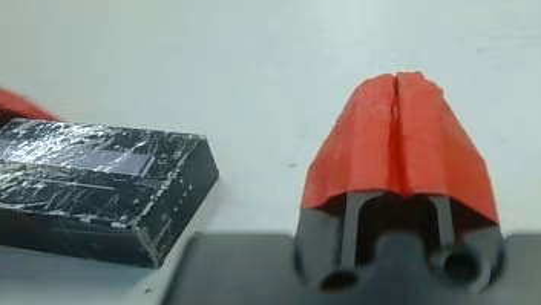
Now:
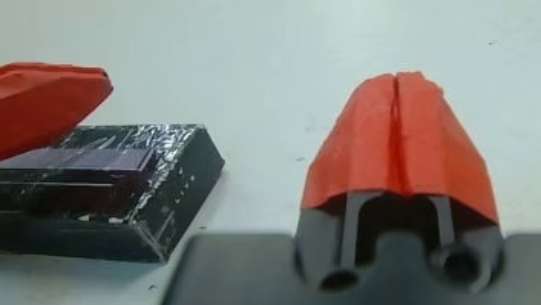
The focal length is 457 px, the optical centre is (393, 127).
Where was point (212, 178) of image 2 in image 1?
[207, 187]
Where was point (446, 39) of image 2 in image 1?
[438, 46]
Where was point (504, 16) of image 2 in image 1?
[495, 23]
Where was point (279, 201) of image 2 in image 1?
[274, 206]
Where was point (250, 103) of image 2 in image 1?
[245, 111]
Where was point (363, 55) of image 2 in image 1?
[357, 63]
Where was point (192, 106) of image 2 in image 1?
[188, 114]
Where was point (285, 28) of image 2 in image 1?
[281, 37]
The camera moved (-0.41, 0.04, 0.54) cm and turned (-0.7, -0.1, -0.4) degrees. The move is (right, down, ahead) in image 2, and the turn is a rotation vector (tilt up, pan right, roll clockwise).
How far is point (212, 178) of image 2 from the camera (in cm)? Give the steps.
Match in image 1: (207, 187)
Lens distortion: small
Corrected for the turn = (207, 187) rotated by (0.7, 0.1, 0.4) degrees = (208, 180)
Shift in x = 208 - 212 = -4 px, too small to triangulate
Depth by eye ≈ 20.4 cm
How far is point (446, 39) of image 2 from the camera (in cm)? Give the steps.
Match in image 1: (438, 46)
Lens distortion: small
Corrected for the turn = (438, 46) rotated by (0.7, 0.1, 0.4) degrees = (439, 41)
Shift in x = 439 - 446 = -7 px, too small to triangulate
Depth by eye ≈ 29.0 cm
